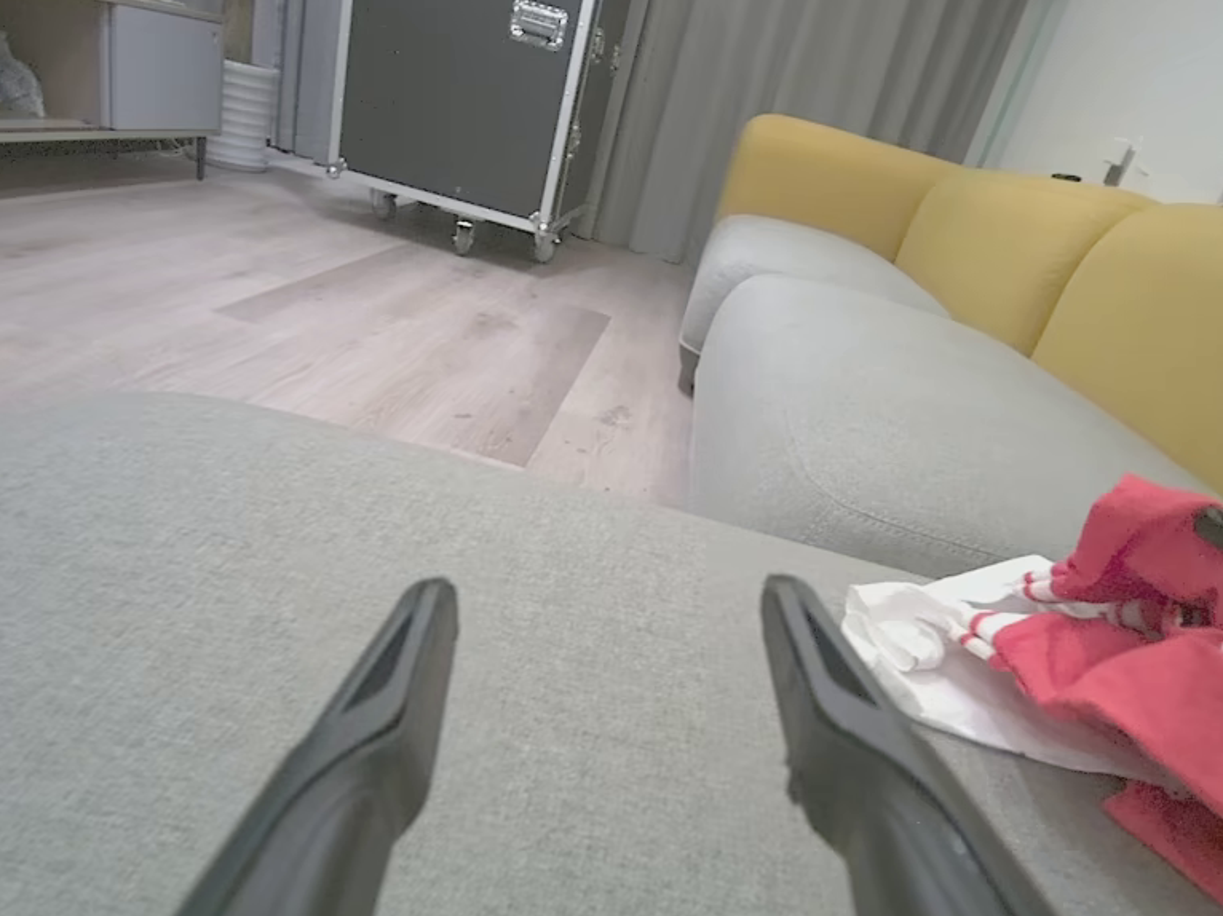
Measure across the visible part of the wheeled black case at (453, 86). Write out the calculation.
Actual span ≈ 70.0 cm
Edge pixels: (342, 77), (581, 97)
Span in pixels = √((581 - 342)² + (97 - 77)²) = 240 px
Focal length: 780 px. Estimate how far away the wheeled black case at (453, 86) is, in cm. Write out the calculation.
Distance = focal length · actual span / span in pixels = 780 · 70.0 / 240 = 227.5 cm
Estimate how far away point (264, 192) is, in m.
2.569
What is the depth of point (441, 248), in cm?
247.7
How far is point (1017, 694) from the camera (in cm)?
29.8
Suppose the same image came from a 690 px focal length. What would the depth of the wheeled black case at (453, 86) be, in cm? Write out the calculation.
Distance = focal length · actual span / span in pixels = 690 · 70.0 / 240 = 201.2 cm
